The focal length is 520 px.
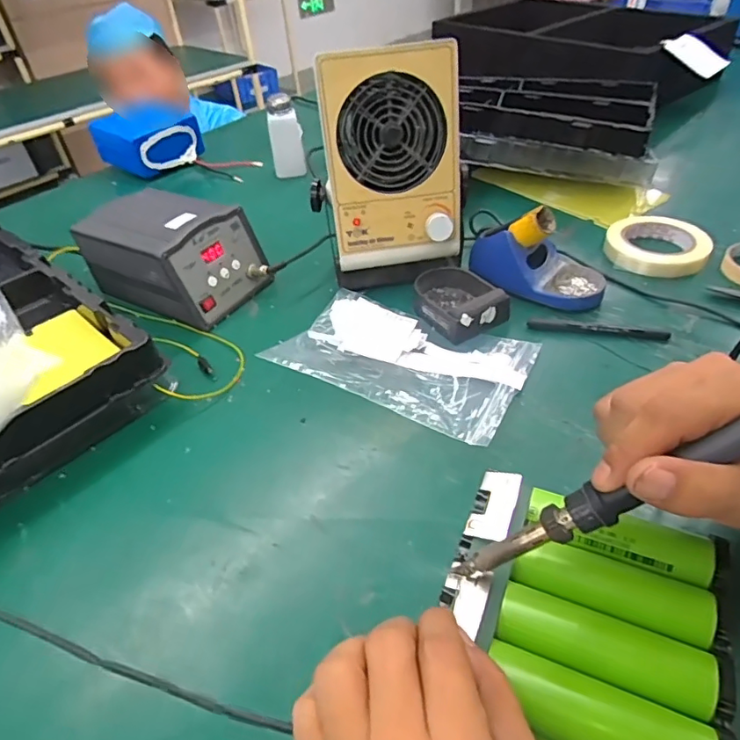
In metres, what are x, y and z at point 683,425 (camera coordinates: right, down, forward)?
(0.137, 0.024, 0.228)

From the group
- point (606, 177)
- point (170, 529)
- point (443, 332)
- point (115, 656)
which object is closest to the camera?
point (115, 656)

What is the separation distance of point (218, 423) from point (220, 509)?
96 millimetres

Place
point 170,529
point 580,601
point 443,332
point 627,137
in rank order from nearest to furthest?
point 580,601, point 170,529, point 443,332, point 627,137

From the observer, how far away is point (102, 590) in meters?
0.38

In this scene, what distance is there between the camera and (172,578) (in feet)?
1.27

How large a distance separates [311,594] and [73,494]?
0.23 metres

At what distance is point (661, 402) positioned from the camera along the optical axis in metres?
0.23

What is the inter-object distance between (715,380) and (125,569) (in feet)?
1.33

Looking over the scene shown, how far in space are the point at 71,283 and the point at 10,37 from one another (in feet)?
7.10

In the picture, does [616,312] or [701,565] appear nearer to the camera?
[701,565]

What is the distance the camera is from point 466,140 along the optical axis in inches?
29.82

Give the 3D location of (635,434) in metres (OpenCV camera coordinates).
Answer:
(0.119, 0.029, 0.234)

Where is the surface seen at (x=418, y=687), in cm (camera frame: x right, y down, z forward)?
(1.9, 12.5, 20.6)

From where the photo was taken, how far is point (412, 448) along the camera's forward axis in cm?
45.5

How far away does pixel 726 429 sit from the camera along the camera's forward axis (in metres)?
0.23

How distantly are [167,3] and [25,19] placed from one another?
60.3cm

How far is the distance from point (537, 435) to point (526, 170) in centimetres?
47.8

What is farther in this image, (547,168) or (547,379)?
(547,168)

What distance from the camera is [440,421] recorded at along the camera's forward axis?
1.458 feet

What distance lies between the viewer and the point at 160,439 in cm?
48.3

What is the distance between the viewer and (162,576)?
0.39m

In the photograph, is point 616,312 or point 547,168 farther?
point 547,168
